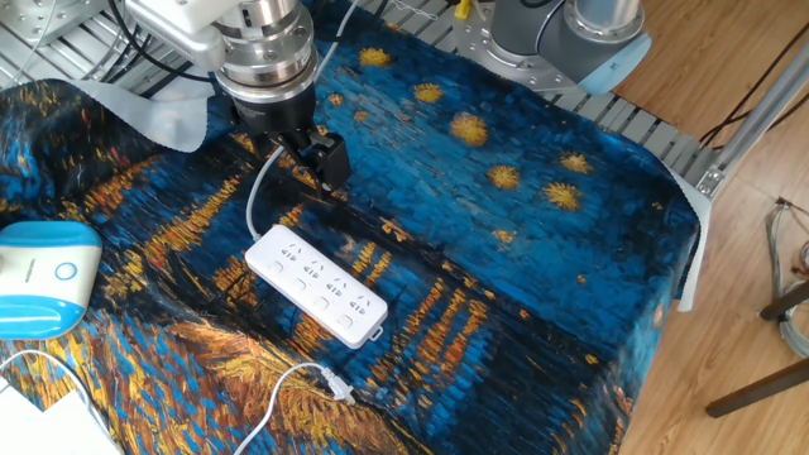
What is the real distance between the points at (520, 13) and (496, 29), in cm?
7.3
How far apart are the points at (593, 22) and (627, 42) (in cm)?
6.3
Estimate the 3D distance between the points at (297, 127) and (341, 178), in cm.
7.2
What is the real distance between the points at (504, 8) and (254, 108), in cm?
57.7
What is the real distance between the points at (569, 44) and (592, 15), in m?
0.07
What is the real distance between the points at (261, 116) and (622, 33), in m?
0.56
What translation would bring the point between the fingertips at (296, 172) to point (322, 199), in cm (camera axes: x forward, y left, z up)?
-2.3, -3.3, -3.1
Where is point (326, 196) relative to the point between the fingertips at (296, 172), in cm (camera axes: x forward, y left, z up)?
-2.8, -3.7, -2.8
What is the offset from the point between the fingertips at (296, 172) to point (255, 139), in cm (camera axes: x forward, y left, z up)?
-1.8, 4.0, 3.4
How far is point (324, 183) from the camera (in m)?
0.60
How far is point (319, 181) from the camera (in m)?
0.59
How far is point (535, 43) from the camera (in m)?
0.93
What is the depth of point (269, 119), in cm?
51.5
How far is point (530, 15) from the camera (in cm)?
91.1
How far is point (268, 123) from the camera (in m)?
0.52
